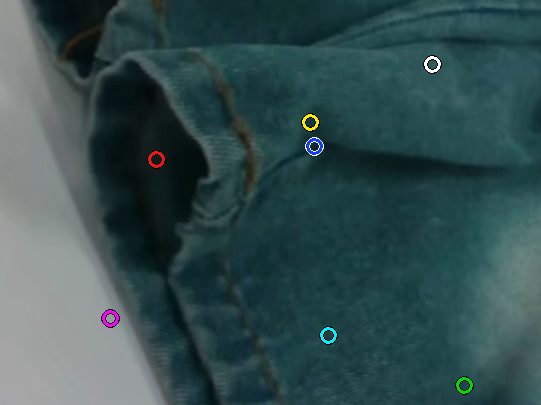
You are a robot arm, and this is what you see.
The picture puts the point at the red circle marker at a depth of 22 centimetres.
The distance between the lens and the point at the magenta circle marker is 21 centimetres.
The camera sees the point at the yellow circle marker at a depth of 23 centimetres.
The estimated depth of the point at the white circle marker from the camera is 28 centimetres.
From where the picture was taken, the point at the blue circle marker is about 24 centimetres away.
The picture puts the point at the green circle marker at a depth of 25 centimetres.
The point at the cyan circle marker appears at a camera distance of 23 centimetres.
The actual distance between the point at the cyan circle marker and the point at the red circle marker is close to 6 centimetres.
